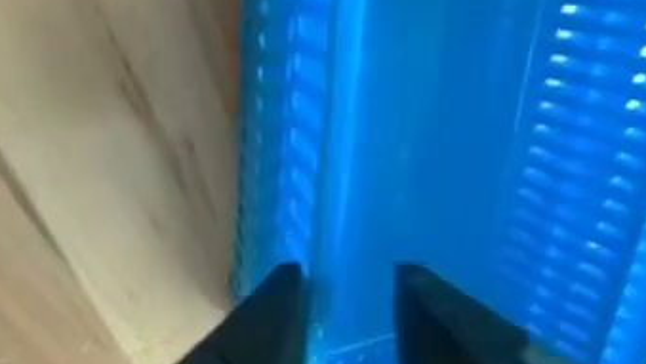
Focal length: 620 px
[request] Determine the distance from the spot at pixel (100, 92) to the spot at pixel (610, 168). Answer in centimeters.
[reply] From the spot at pixel (100, 92) to the spot at pixel (610, 168) it is 13.8 cm.
[request] Give me the depth of the spot at pixel (237, 61). Answer in centimeters.
[reply] In camera coordinates, the spot at pixel (237, 61) has a depth of 16.4 cm.
[request] Which of these two is further from the camera: the spot at pixel (408, 33), the spot at pixel (69, 23)?
[reply] Of the two, the spot at pixel (408, 33) and the spot at pixel (69, 23), the farther is the spot at pixel (408, 33).
[request] Work out how far the spot at pixel (610, 168) is from the camera's viewpoint. Answer in centimeters.
[reply] The spot at pixel (610, 168) is at a depth of 17.4 cm.
[request] What's the spatial distance between the spot at pixel (69, 23) and the spot at pixel (408, 33) (centimeters)?
[reply] The direct distance between the spot at pixel (69, 23) and the spot at pixel (408, 33) works out to 8.9 cm.
